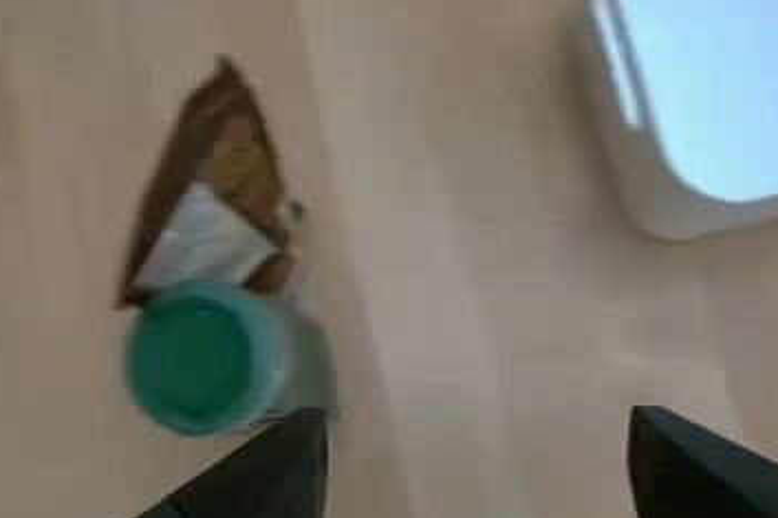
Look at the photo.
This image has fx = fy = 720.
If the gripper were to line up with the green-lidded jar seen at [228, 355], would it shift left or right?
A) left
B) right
A
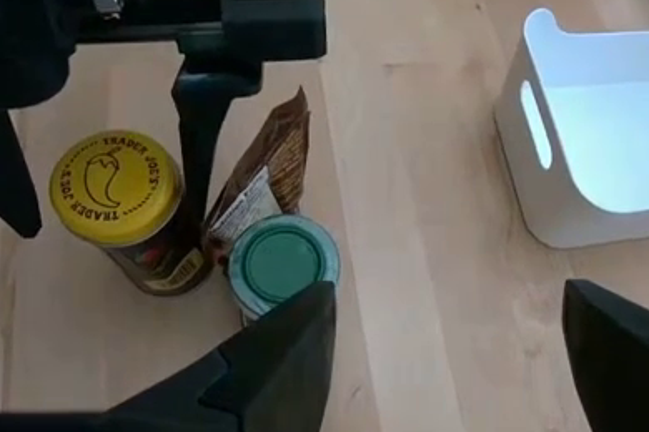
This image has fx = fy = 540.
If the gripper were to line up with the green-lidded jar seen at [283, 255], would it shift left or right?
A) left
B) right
A
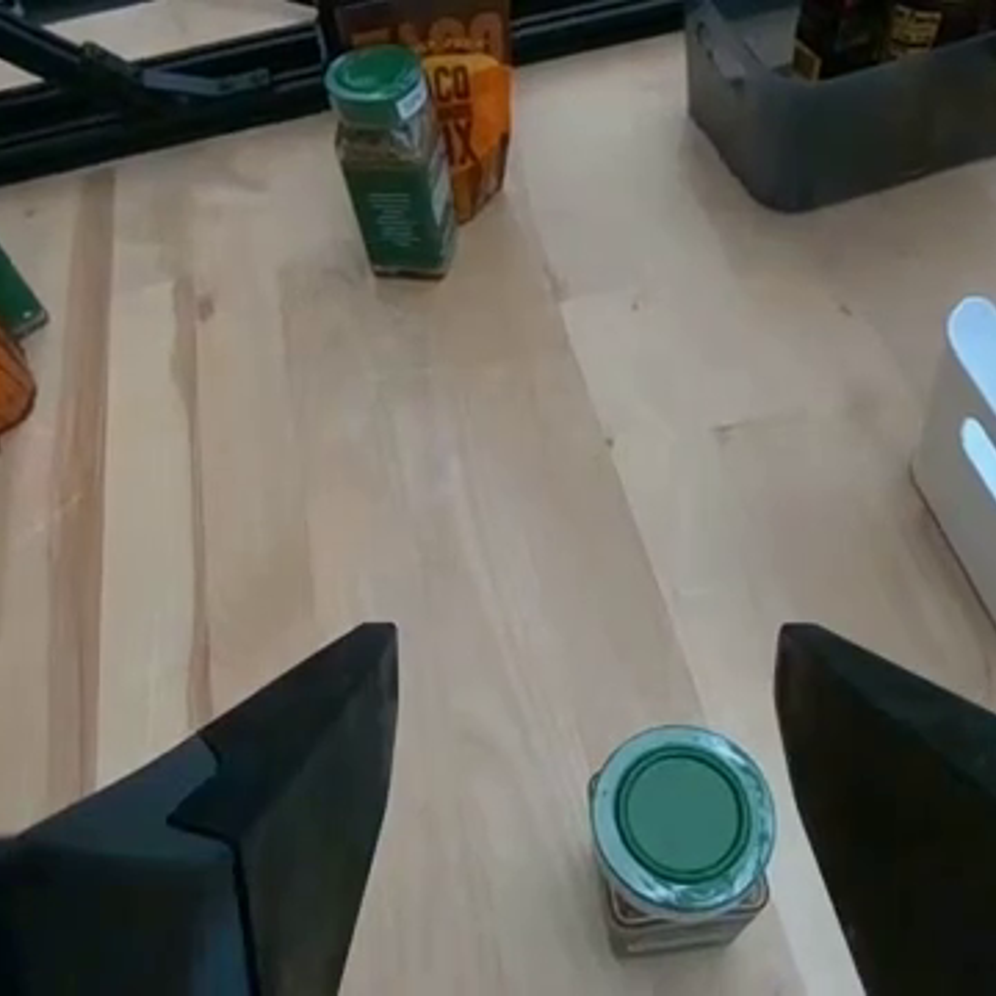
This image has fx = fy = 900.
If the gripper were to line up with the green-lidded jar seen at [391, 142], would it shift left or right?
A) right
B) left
B
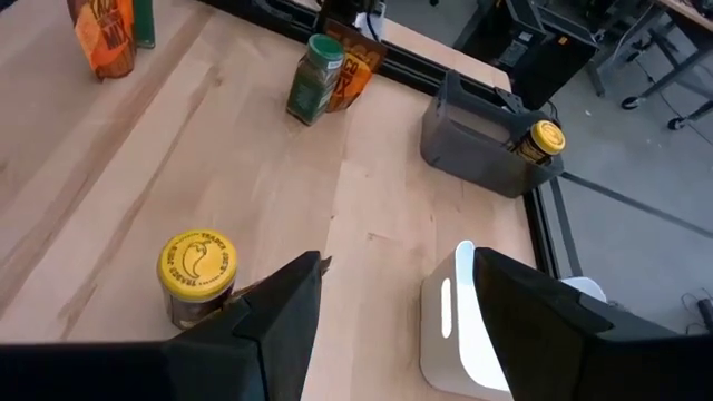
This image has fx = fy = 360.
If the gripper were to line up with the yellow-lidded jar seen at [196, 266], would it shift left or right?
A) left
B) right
A
